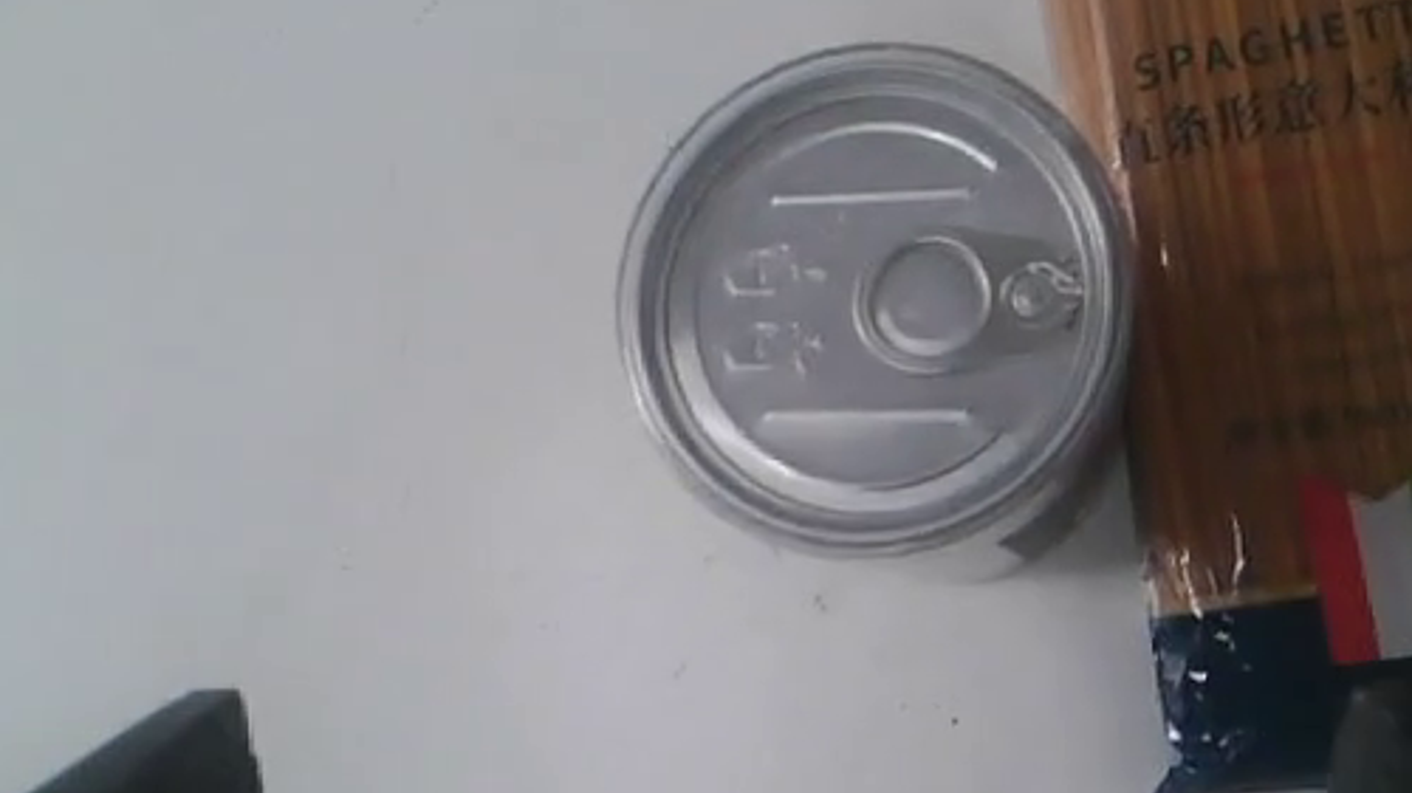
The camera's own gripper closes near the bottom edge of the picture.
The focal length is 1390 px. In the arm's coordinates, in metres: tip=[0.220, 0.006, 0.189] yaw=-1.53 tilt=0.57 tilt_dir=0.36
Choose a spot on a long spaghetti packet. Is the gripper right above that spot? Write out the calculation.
Long spaghetti packet: pixel (1379, 495)
Where the gripper would land: (962, 720)
Error right in the picture ~ 0.082 m
Error up in the picture ~ 0.043 m
Picture right, in the arm's axes = (cos(yaw), sin(yaw)) = (cos(-1.53), sin(-1.53)) = (0.041, -0.999)
Picture up, in the arm's axes = (-sin(yaw), cos(yaw)) = (0.999, 0.041)
Move = error right * picture right + error up * picture up = 0.082 * (0.041, -0.999) + 0.043 * (0.999, 0.041) = (0.046, -0.080) m
Goal = tip + move = (0.220, 0.006) + (0.046, -0.080) = (0.266, -0.074) m
Distance to move = sqrt(0.046**2 + (-0.080)**2) = 0.092 m
Lined up (within 0.02 m)? 0.092 >= 0.02, so no
